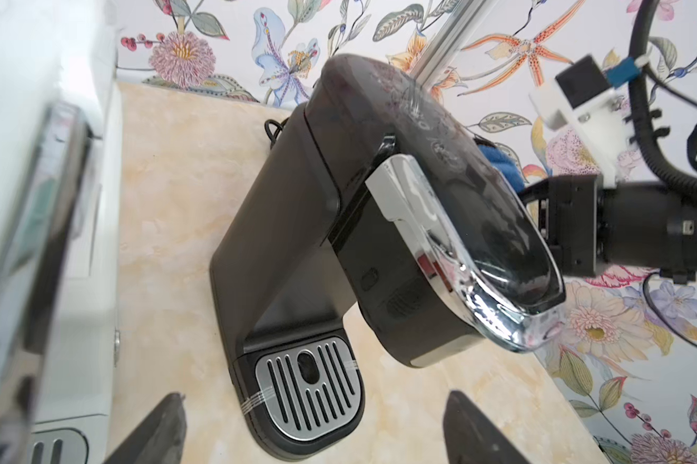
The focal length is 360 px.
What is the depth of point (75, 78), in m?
0.100
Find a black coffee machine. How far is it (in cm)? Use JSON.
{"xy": [380, 217], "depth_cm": 19.2}
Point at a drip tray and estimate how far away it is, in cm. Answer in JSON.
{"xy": [313, 380], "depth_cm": 31.4}
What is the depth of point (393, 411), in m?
0.364
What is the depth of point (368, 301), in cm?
21.3
